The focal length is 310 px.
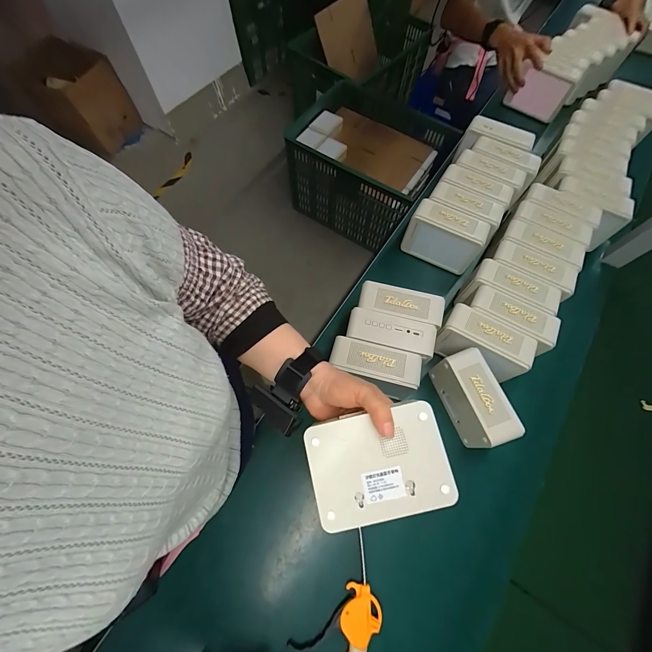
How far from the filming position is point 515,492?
49.0 cm

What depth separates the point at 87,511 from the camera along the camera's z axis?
194mm

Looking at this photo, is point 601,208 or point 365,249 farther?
point 365,249

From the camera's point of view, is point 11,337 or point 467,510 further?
point 467,510

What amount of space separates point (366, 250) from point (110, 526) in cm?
151.9

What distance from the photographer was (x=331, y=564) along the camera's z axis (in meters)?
0.446

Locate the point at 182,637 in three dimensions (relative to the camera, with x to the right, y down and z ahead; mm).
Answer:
(-193, 417, 410)

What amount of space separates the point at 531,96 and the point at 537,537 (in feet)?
3.245

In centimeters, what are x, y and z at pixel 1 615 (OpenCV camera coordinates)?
(-17.5, 15.6, 16.5)

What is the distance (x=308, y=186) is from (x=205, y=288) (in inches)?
51.59

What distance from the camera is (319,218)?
1614 millimetres

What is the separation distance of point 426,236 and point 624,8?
0.927 meters

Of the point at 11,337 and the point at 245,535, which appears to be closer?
the point at 11,337

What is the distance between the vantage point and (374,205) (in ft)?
4.375

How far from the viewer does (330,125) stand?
141.8 cm

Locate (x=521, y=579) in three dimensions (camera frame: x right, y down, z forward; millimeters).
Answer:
(288, 374, 453)

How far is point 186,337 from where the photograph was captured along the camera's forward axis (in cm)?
24.9

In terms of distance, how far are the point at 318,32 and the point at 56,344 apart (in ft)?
7.732

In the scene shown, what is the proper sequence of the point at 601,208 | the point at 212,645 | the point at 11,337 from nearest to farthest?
the point at 11,337 → the point at 212,645 → the point at 601,208

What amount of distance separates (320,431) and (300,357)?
0.083 meters

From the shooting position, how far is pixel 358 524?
0.298 metres

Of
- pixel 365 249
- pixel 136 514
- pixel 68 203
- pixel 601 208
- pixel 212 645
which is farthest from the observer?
pixel 365 249

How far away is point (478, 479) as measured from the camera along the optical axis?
1.621 ft
